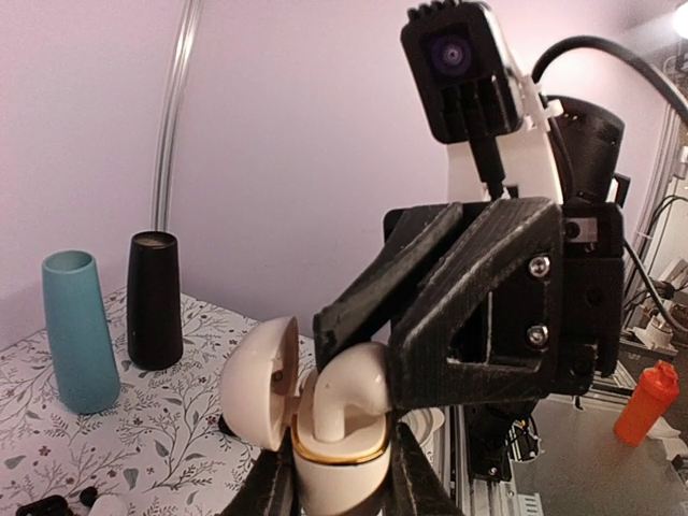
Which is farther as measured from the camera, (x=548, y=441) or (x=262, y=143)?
(x=262, y=143)

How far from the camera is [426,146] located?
63.5 cm

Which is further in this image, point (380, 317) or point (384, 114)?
point (384, 114)

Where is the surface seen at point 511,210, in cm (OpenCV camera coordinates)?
(5.1, -1.3, 10.1)

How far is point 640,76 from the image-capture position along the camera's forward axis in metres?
0.486

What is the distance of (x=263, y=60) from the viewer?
2.175 feet

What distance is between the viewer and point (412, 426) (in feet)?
1.717

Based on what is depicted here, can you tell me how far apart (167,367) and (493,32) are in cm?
60.6

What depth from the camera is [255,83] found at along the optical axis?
2.228 feet

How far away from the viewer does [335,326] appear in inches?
2.92

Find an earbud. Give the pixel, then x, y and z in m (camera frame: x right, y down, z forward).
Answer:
(346, 400), at (0.001, 0.029, 0.069)

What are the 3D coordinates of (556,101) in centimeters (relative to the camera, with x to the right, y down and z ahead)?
(8.6, -6.0, 12.0)

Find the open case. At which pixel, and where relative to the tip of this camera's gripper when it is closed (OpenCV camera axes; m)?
(331, 469), offset (-0.002, -0.008, -0.029)

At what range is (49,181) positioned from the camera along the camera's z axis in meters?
0.477

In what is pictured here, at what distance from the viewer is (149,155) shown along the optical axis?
0.722 meters

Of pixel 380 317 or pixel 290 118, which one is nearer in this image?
pixel 380 317

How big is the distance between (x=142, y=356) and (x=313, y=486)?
55.2 cm

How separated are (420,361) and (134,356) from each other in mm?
585

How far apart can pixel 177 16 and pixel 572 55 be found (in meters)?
0.812
